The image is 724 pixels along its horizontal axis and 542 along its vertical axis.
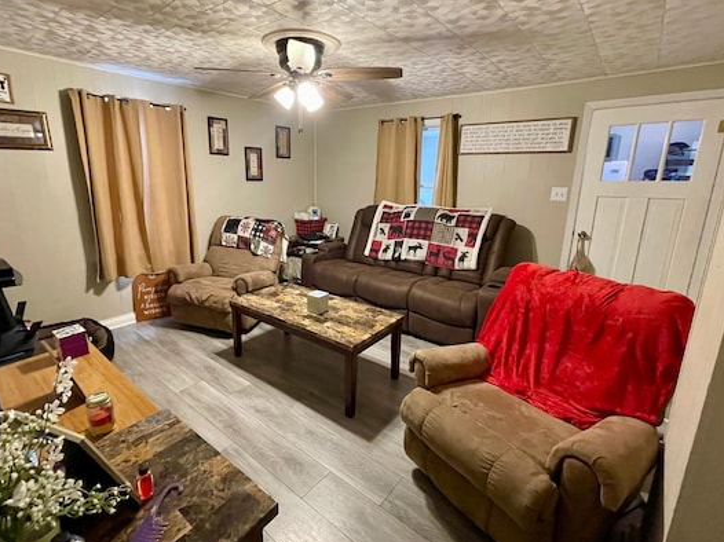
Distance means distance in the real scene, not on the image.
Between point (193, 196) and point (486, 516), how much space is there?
135 inches

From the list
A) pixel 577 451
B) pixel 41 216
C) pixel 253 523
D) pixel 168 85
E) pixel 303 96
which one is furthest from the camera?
pixel 168 85

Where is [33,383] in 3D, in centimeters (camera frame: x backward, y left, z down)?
(-151, 146, 49)

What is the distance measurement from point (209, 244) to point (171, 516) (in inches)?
129

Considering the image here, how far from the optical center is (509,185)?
11.6 feet

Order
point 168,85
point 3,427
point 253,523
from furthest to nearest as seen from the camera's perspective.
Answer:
1. point 168,85
2. point 253,523
3. point 3,427

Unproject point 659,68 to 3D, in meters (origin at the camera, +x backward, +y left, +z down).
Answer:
(-2.69, -2.19, -1.51)

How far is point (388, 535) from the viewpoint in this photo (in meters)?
1.50

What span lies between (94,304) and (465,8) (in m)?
3.53

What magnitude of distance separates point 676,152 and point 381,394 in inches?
112

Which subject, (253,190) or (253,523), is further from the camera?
(253,190)

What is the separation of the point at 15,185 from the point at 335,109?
3.31m

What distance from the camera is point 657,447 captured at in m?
1.34

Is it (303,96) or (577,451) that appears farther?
(303,96)

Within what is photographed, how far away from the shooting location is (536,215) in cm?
346

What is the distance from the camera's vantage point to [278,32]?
2001 mm

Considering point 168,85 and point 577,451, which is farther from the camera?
point 168,85

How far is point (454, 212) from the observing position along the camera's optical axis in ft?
11.7

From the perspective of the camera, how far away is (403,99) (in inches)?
151

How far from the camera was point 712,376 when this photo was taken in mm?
876

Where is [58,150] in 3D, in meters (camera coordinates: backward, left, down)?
(-2.59, 2.39, -0.95)

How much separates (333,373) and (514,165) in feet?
8.43

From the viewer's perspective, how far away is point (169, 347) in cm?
281
